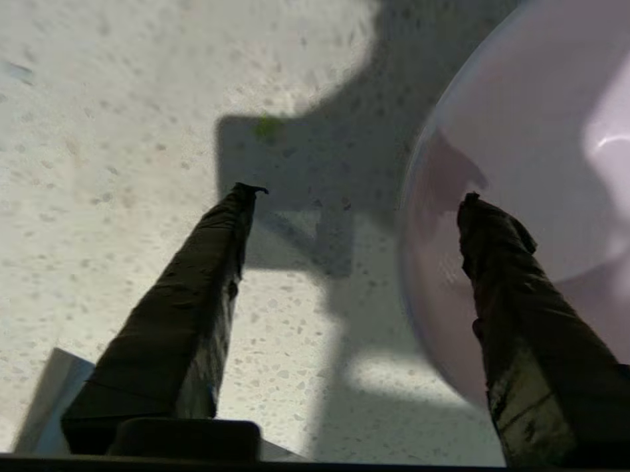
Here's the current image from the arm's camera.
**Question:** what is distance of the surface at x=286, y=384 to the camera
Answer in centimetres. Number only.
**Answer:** 19.3

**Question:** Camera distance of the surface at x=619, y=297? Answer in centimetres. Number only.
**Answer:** 16.7

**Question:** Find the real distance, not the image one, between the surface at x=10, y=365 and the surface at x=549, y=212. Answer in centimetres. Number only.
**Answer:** 23.6

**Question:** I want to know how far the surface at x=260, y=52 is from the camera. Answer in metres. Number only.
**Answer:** 0.136

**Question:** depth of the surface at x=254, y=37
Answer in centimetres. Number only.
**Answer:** 13.5

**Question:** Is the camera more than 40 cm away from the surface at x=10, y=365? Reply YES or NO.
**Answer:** NO

